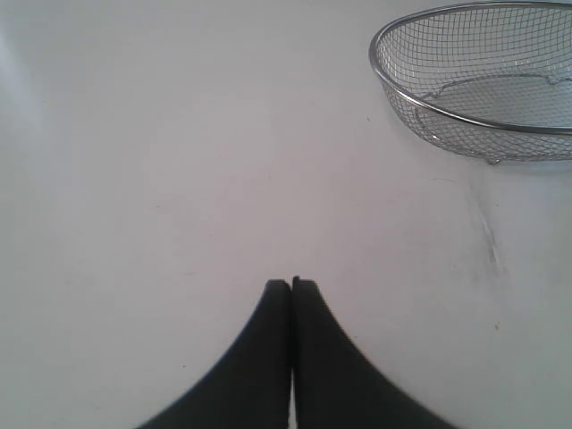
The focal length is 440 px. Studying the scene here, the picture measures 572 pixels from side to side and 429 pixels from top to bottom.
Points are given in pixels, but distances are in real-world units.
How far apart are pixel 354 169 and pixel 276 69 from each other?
182 millimetres

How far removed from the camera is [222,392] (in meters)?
0.069

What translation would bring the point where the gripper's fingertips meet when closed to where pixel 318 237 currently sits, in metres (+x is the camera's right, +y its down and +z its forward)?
(0.022, -0.003, 0.182)

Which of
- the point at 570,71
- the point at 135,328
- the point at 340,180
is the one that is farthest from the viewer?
the point at 570,71

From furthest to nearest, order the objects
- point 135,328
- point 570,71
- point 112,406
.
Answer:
point 570,71, point 135,328, point 112,406

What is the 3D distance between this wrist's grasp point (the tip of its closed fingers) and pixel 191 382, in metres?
0.134

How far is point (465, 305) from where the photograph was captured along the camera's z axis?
0.866 ft

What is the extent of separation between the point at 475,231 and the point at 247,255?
160mm

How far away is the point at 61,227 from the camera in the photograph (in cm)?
30.4

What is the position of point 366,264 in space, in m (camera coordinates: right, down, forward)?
(0.053, 0.045, 0.284)

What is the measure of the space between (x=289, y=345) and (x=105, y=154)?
31.8cm

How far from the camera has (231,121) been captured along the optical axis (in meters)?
0.404

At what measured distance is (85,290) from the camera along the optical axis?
0.267m

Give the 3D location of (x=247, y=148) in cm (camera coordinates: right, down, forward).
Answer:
(-3.2, -3.9, 37.5)

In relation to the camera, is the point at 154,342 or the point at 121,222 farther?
the point at 121,222

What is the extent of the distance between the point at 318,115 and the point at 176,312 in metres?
0.234

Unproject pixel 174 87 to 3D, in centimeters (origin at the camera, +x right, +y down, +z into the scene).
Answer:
(-11.2, -11.0, 44.9)

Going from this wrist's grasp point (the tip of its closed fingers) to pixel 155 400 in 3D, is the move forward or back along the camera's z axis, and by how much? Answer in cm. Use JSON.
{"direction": "forward", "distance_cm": 9.9}

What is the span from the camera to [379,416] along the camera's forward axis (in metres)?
0.062

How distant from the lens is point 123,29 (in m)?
0.551

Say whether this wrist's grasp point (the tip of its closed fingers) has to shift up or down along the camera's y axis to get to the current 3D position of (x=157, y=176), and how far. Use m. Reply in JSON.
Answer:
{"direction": "up", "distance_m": 0.046}

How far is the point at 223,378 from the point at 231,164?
0.292 m

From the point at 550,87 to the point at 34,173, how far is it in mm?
466

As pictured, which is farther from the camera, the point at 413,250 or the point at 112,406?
the point at 413,250

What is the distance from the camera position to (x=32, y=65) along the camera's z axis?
47.6 cm

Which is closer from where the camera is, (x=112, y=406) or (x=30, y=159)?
(x=112, y=406)

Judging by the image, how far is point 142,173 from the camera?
348 mm
